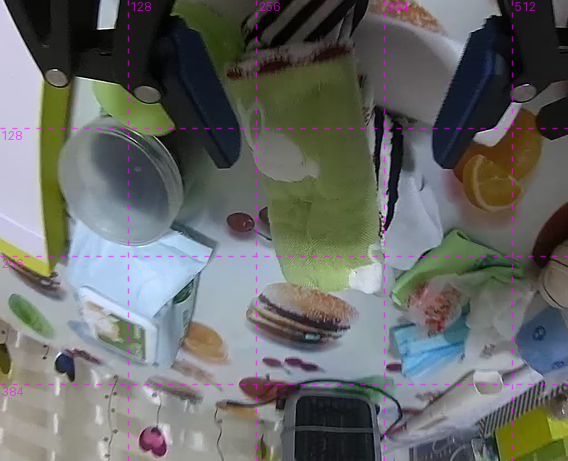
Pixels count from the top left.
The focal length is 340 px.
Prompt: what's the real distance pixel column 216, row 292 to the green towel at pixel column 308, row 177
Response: 7 in

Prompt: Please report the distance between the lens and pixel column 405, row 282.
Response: 10 in

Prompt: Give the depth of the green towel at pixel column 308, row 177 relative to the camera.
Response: 5 in

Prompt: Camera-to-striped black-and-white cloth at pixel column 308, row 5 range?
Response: 5 in

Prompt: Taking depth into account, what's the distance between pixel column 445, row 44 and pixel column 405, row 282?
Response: 7 in

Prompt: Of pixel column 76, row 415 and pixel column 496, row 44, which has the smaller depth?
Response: pixel column 496, row 44

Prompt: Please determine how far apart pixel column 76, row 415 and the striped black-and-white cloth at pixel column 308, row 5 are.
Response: 24 in

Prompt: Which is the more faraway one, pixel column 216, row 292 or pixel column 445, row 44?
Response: pixel column 216, row 292

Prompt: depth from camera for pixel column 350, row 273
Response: 6 in

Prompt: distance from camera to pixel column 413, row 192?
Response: 6 in

